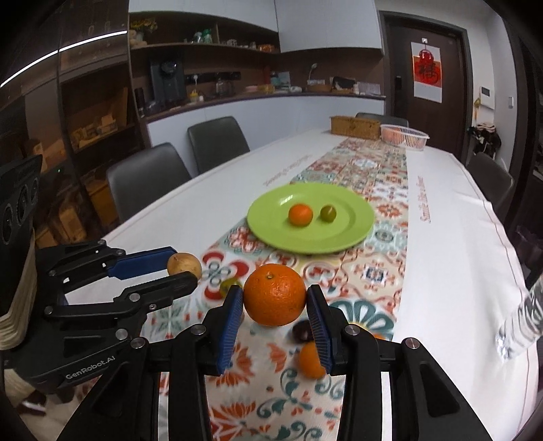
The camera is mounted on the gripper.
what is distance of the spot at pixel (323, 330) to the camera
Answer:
82 millimetres
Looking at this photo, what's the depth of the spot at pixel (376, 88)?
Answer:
1503 millimetres
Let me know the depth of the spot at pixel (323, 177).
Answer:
515 millimetres
